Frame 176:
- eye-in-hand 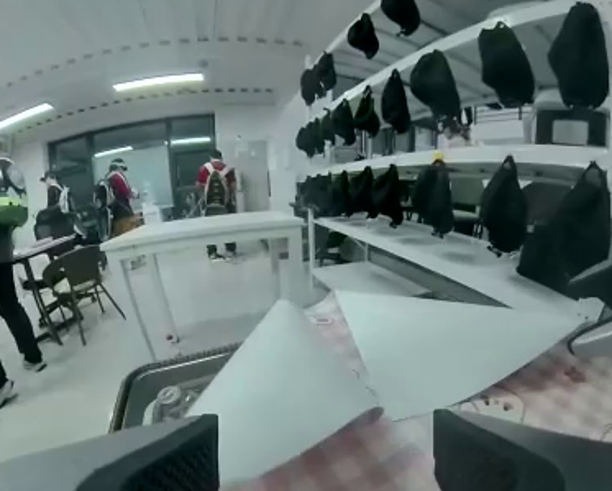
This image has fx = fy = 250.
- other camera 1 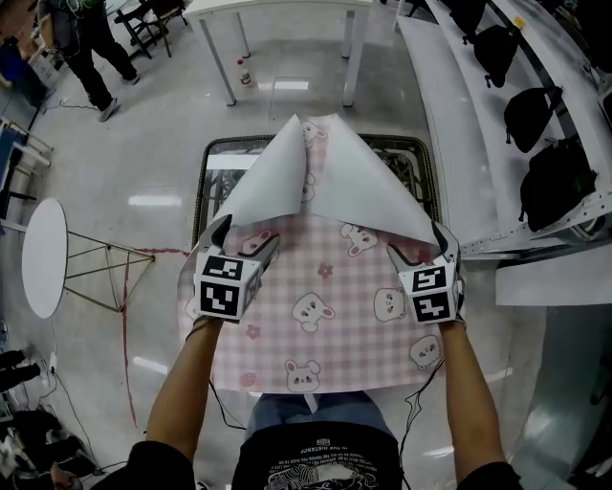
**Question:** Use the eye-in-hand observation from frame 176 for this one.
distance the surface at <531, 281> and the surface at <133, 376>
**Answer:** About 41.4in

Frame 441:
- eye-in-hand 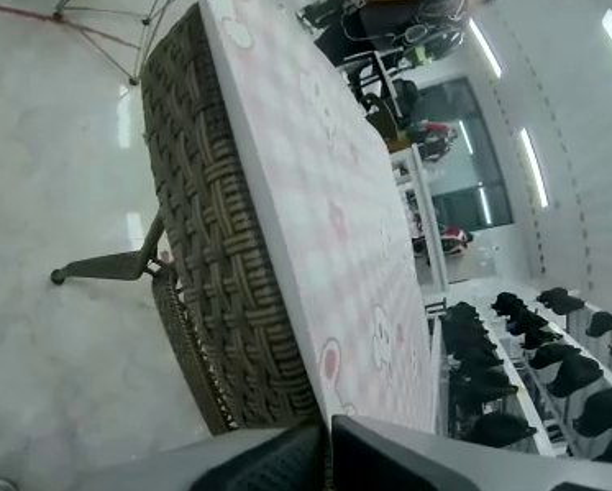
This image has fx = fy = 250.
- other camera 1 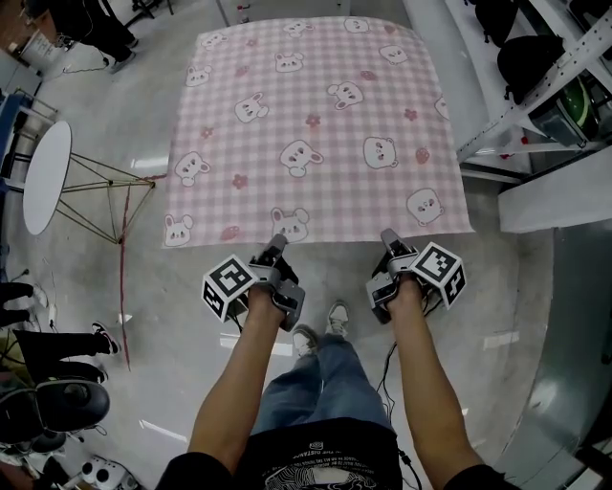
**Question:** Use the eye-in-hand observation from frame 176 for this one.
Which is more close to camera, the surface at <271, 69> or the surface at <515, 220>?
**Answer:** The surface at <515, 220>

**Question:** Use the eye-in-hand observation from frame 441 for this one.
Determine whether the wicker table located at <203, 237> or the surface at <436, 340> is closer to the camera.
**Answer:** The wicker table located at <203, 237>

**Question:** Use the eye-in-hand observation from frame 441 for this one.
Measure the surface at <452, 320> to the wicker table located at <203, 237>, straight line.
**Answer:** About 78.8in

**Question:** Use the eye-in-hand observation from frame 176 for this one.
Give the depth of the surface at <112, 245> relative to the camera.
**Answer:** About 32.2in

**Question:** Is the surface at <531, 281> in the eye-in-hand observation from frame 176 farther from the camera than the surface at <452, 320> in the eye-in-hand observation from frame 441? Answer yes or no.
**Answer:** No

